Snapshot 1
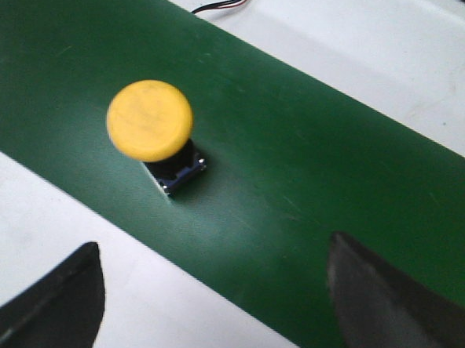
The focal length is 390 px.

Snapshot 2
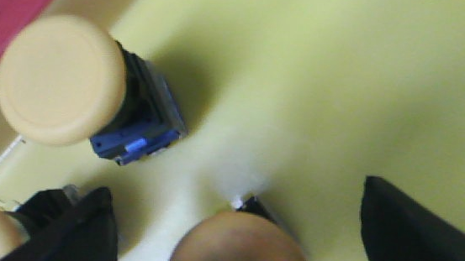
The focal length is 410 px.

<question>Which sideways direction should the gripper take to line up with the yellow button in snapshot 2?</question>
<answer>left</answer>
